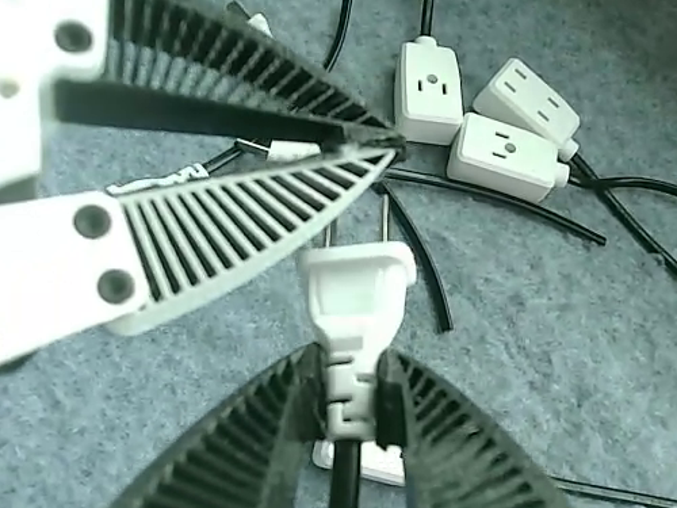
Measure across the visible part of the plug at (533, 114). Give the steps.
True span ≈ 5.6 cm
Edge pixels: (491, 80), (576, 150)
Apparent span = √((576 − 491)² + (150 − 80)²) = 110 px
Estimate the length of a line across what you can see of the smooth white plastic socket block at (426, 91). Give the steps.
True span ≈ 3.2 cm
Edge pixels: (394, 91), (461, 91)
Apparent span = 461 − 394 = 67 px
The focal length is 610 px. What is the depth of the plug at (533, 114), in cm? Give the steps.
Depth = focal length × true span ÷ apparent span = 610 × 5.6 ÷ 110 = 31.1 cm
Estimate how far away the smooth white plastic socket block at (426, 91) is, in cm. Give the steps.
Depth = focal length × true span ÷ apparent span = 610 × 3.2 ÷ 67 = 29.1 cm
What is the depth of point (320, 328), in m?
0.116
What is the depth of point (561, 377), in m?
0.263
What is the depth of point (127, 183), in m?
0.250
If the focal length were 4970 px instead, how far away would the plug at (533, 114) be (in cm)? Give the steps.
Depth = focal length × true span ÷ apparent span = 4970 × 5.6 ÷ 110 = 253.0 cm
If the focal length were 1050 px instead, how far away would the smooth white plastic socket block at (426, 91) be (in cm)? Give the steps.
Depth = focal length × true span ÷ apparent span = 1050 × 3.2 ÷ 67 = 50.1 cm
